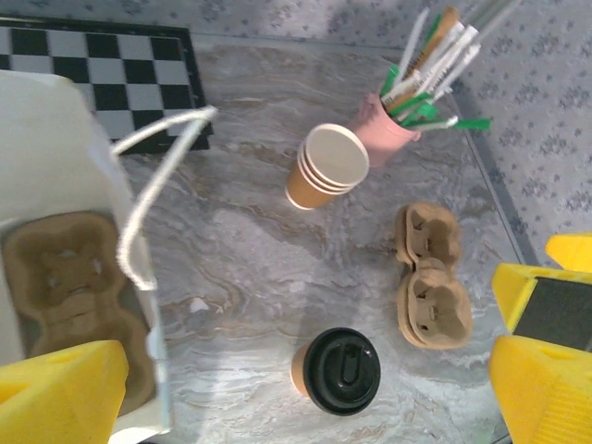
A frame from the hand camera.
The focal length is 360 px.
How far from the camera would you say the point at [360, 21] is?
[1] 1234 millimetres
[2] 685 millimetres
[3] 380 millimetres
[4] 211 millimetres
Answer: 2
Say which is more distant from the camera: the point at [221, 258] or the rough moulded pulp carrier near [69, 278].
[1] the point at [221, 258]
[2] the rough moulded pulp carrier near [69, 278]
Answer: 1
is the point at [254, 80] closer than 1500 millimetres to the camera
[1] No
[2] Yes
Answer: 2
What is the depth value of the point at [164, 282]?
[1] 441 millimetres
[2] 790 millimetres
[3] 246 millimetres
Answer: 1
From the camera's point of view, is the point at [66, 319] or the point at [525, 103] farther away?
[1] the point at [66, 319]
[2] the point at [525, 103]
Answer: 2
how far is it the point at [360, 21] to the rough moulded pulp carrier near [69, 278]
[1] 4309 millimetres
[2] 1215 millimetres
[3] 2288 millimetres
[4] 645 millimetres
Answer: 4
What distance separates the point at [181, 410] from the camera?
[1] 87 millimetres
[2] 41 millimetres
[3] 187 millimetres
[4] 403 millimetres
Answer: 4
